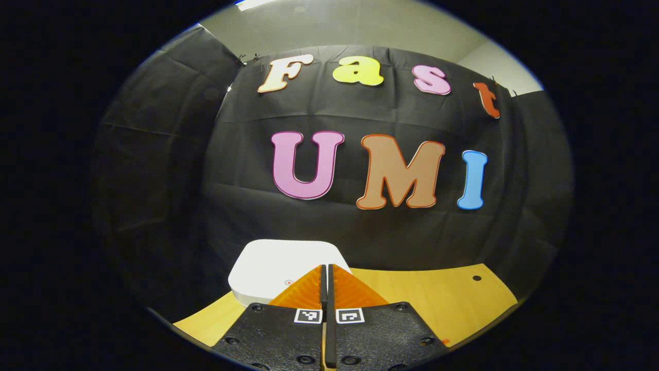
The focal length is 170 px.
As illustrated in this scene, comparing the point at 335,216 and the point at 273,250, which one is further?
the point at 335,216

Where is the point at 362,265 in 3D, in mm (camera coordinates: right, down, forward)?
(141, 385, 628)

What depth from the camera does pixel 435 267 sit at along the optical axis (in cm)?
56.0

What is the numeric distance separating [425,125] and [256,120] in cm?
72.0

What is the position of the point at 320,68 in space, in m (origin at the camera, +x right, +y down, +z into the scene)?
(-0.045, -0.641, 0.574)

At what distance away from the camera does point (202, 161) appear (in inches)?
26.07

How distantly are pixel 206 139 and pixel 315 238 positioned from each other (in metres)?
0.81

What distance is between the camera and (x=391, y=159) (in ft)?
1.70

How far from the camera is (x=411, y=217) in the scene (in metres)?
0.56

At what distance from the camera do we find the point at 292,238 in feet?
2.18

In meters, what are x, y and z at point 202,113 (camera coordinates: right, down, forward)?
(-0.659, -0.434, 0.555)

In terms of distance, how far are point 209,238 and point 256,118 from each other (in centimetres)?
83.3

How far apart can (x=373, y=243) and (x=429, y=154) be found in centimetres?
44.5

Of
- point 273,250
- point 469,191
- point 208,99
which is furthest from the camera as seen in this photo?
point 208,99

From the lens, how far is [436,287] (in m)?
0.42

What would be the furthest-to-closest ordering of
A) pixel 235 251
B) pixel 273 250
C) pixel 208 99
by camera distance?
1. pixel 235 251
2. pixel 208 99
3. pixel 273 250

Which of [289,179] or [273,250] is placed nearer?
[273,250]

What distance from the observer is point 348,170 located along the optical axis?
575 mm

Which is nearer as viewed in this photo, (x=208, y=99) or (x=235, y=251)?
(x=208, y=99)

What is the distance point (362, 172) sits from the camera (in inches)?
22.28

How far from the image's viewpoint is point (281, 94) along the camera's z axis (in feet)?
2.00

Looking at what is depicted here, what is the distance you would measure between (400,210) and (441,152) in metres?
0.30

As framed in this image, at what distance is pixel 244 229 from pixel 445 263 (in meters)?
0.99
